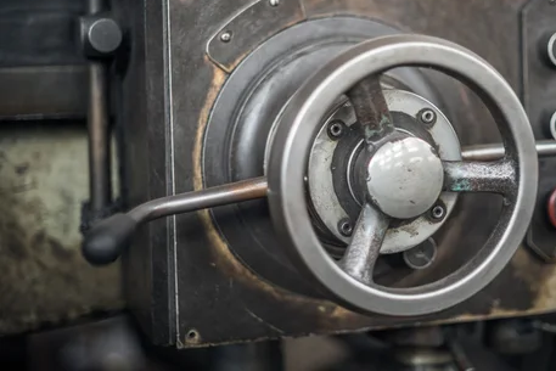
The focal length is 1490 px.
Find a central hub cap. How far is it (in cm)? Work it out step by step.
Position in the image: (405, 178)
Opposite edges: (392, 215), (417, 138)
Span in pixels = sqrt((417 - 392)**2 + (215 - 138)**2) = 81 px
Physical span ~ 6.0 cm
Depth = focal length * physical span / span in pixels = 1490 * 6.0 / 81 = 110.4 cm
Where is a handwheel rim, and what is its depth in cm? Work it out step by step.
Position in the image: (308, 128)
Opposite edges: (388, 313), (405, 35)
Span in pixels = sqrt((405 - 388)**2 + (313 - 35)**2) = 279 px
Physical span ~ 20.1 cm
Depth = focal length * physical span / span in pixels = 1490 * 20.1 / 279 = 107.3 cm
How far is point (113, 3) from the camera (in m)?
1.294
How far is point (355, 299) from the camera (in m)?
1.067
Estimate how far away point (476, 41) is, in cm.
125.7
